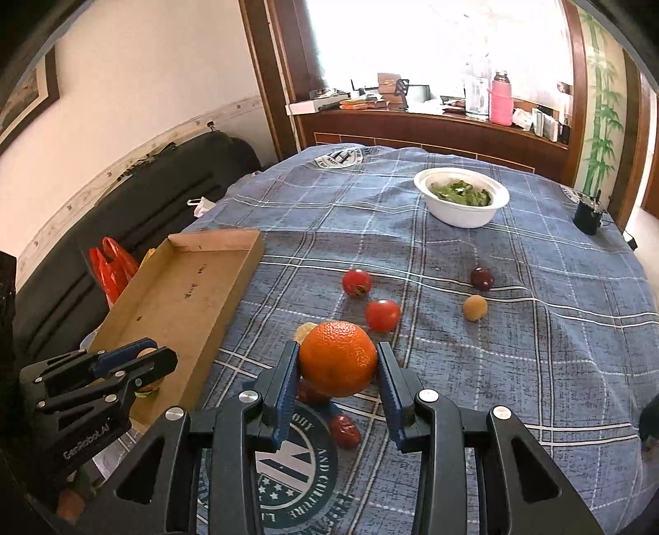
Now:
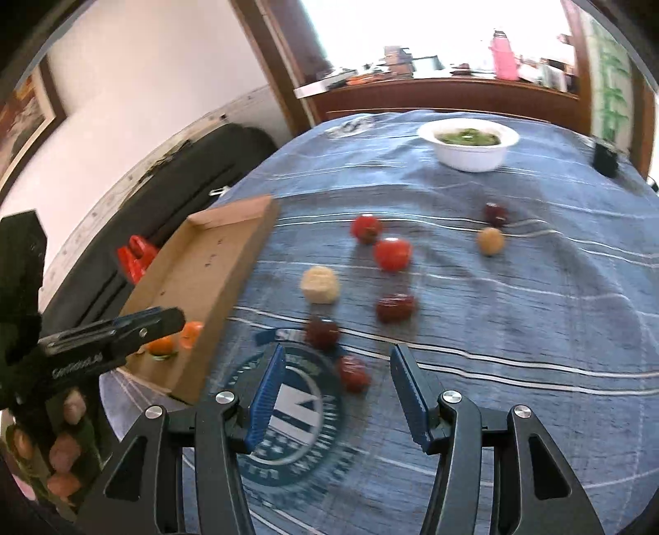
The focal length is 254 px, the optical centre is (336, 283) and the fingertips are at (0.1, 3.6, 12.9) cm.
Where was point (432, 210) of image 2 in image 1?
[420, 267]
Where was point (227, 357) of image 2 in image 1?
[215, 402]
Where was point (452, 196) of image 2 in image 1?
[439, 253]
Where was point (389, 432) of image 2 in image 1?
[379, 482]
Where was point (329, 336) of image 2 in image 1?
[320, 392]
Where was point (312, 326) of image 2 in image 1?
[303, 381]
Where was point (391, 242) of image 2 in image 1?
[382, 303]
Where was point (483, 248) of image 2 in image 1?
[467, 313]
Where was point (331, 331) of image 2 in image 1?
[322, 388]
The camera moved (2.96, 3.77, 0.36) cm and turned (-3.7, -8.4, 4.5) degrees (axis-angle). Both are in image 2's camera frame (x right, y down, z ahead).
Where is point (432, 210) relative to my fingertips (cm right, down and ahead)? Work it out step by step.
Same point in image 1: (420, 267)
Lens distortion: too large to triangulate
Depth ~ 27.1 cm
Right of the camera ~ 11.1 cm
Down from the camera ~ -8.5 cm
From the fingertips = (right, down, depth) - fingertips = (11.1, -8.5, 27.1) - (0.1, 3.6, 12.9) = (11.0, -12.1, 14.2) cm
Between the fingers? no
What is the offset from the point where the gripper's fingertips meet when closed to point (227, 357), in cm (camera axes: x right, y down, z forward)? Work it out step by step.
Same point in image 1: (215, 402)
Lens distortion: too large to triangulate
Depth ~ 22.7 cm
Right of the camera ~ -10.7 cm
Down from the camera ~ 7.4 cm
From the fingertips = (right, down, depth) - fingertips = (-10.7, 7.4, 22.7) - (0.1, 3.6, 12.9) = (-10.8, 3.8, 9.8) cm
Between the fingers? no
